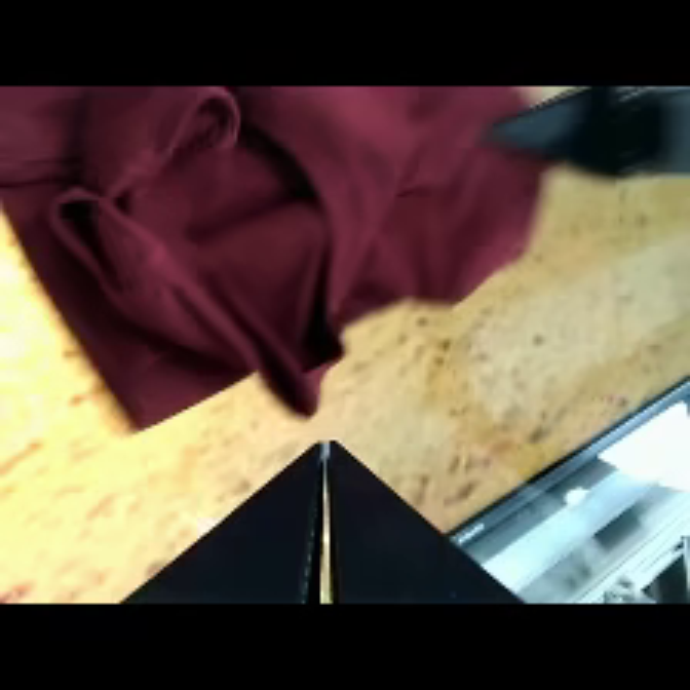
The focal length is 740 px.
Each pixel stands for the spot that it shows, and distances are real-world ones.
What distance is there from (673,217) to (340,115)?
0.415 m

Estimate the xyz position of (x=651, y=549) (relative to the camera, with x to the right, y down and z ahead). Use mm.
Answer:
(314, 184, 705)

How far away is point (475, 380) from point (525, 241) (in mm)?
122

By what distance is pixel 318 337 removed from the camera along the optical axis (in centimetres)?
48.5

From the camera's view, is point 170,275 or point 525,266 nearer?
point 170,275

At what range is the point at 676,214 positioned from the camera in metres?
0.717

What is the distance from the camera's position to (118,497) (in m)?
0.444

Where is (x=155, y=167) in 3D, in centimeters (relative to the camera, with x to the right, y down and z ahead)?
(-9.1, -10.4, 40.5)

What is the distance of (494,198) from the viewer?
567mm

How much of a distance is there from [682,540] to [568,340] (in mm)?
246

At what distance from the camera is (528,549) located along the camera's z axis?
62.5 centimetres

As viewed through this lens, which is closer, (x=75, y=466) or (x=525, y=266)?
(x=75, y=466)

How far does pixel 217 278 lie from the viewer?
0.437m

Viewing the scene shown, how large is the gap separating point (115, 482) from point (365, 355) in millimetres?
195

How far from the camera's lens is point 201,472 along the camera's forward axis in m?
0.472

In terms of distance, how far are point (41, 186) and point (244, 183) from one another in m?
0.116

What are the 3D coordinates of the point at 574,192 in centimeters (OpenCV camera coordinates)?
(21.8, -14.2, 63.7)

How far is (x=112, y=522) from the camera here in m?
0.443

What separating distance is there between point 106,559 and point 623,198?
0.535 metres

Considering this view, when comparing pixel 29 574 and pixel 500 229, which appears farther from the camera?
pixel 500 229

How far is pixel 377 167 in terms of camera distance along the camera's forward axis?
18.95 inches
